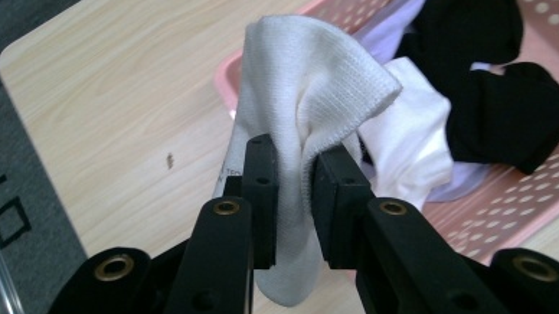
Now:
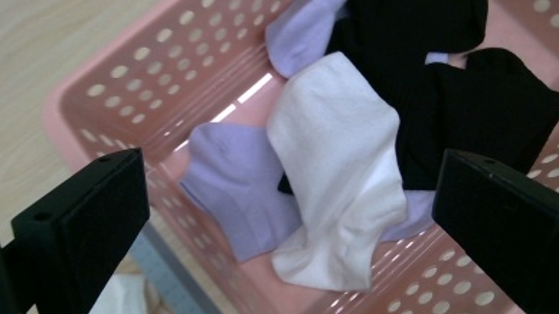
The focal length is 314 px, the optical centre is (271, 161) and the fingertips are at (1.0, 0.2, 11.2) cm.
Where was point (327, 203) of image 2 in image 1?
[394, 159]
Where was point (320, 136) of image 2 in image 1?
[391, 112]
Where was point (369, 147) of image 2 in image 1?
[426, 124]
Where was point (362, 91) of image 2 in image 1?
[422, 85]
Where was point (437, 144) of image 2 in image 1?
[477, 127]
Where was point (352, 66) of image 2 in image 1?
[415, 67]
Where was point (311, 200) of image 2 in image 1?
[384, 155]
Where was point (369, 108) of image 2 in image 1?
[427, 97]
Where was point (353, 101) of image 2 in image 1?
[415, 91]
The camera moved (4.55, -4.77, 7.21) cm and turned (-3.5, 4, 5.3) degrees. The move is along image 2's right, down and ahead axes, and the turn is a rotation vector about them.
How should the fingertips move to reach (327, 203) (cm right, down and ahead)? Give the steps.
Same point in image 1: (394, 159)
Lens distortion: small
With the camera's turn undone = (394, 159) rotated by (3.5, -4, -5.3) degrees = (368, 130)
Disparity in y = 130 - 203 = -73 px
Pixels from centre = 130 - 161 = -31 px
Depth = (focal length * move down - pixels from centre * move ahead) / disparity = (314 * (-4.77) - (-31) * 7.21) / (-73) = (-1497.78 - (-223.51)) / (-73) = -1274.27 / (-73) = 17.5 cm
Right of the camera = (x - centre x) * depth / focal length = (327 - 271) * 17.5 / 314 = 3.1 cm
Down from the camera = (y - centre y) * depth / focal length = (203 - 161) * 17.5 / 314 = 2.3 cm
Offset = (right, down, depth) - fingertips = (3.1, 2.3, 17.5) - (1.0, 0.2, 11.2) = (2.1, 2.1, 6.3) cm
Would the fingertips close on that exact spot? no
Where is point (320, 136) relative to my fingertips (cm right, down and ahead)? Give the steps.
Same point in image 1: (391, 112)
Lens distortion: small
With the camera's turn undone = (391, 112) rotated by (3.5, -4, -5.3) degrees = (362, 84)
Disparity in y = 84 - 136 = -52 px
Pixels from centre = 84 - 161 = -77 px
Depth = (focal length * move down - pixels from centre * move ahead) / disparity = (314 * (-4.77) - (-77) * 7.21) / (-52) = (-1497.78 - (-555.17)) / (-52) = -942.61 / (-52) = 18.1 cm
Right of the camera = (x - centre x) * depth / focal length = (320 - 271) * 18.1 / 314 = 2.8 cm
Down from the camera = (y - centre y) * depth / focal length = (136 - 161) * 18.1 / 314 = -1.4 cm
Offset = (right, down, depth) - fingertips = (2.8, -1.4, 18.1) - (1.0, 0.2, 11.2) = (1.8, -1.6, 6.9) cm
Would the fingertips close on that exact spot? no
